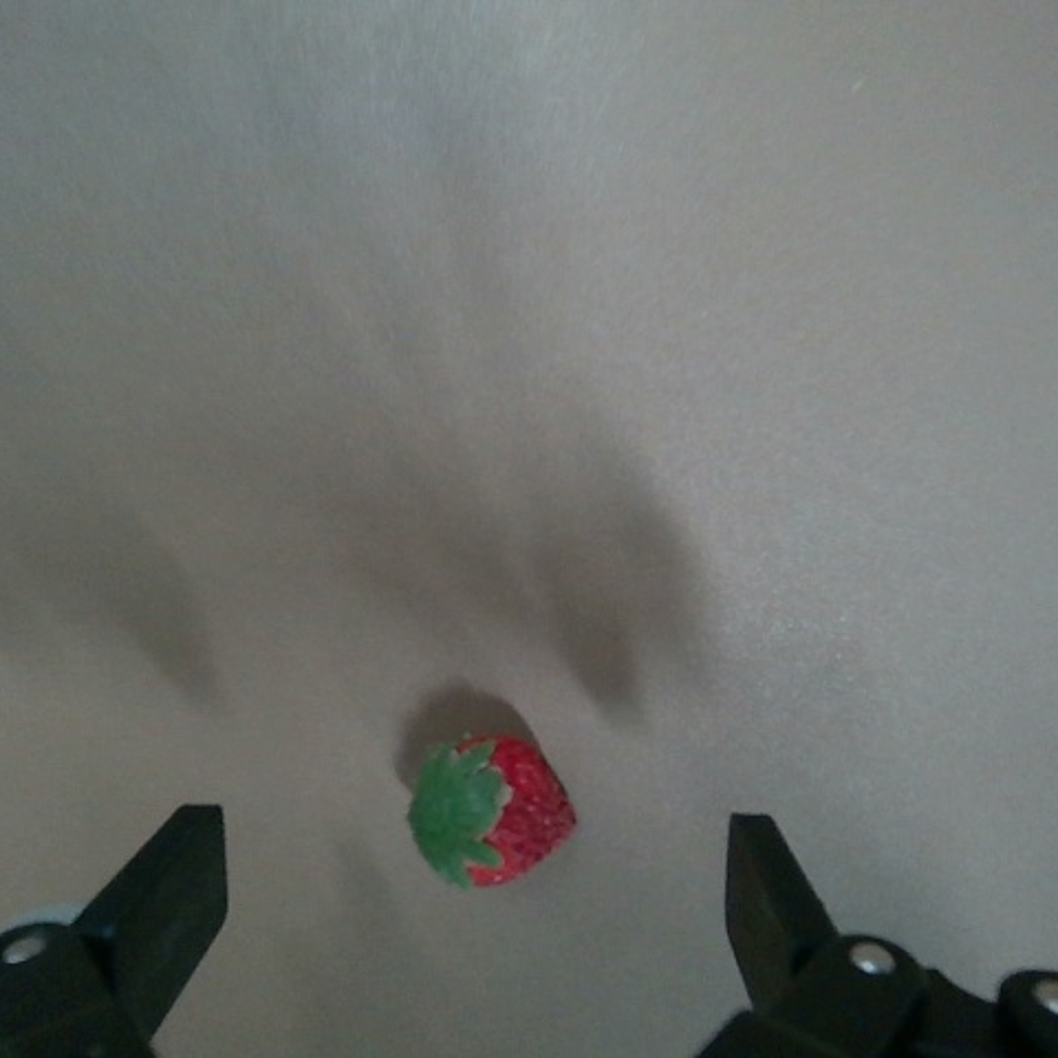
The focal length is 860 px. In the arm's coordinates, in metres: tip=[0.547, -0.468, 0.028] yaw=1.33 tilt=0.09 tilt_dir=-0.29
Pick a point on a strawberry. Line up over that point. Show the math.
Strawberry: pixel (492, 810)
Where the gripper would land: (481, 834)
Gap right in the picture: about 0.003 m
Gap up in the picture: about 0.005 m
Picture right, in the arm's axes = (cos(yaw), sin(yaw)) = (cos(1.33), sin(1.33)) = (0.238, 0.971)
Picture up, in the arm's axes = (-sin(yaw), cos(yaw)) = (-0.971, 0.238)
Move = gap right * picture right + gap up * picture up = 0.003 * (0.238, 0.971) + 0.005 * (-0.971, 0.238) = (-0.004, 0.004) m
New position = tip + move = (0.547, -0.468) + (-0.004, 0.004) = (0.543, -0.464) m
Distance to move = sqrt((-0.004)^2 + 0.004^2) = 0.006 m
Lined up already (within 0.02 m)? 0.006 < 0.02, so yes
